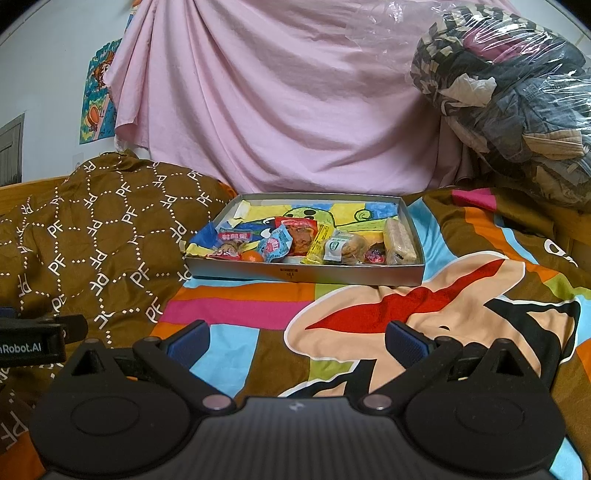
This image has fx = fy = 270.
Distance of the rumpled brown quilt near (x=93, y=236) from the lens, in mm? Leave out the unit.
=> 366
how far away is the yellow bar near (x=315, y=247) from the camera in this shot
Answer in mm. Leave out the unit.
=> 393
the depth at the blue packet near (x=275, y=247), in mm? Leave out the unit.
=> 407
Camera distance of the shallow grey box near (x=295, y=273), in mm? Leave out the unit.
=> 371
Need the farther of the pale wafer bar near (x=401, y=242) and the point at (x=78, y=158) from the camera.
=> point at (x=78, y=158)
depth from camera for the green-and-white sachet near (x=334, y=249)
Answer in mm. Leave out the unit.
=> 351
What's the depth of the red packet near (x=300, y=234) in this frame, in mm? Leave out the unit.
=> 446
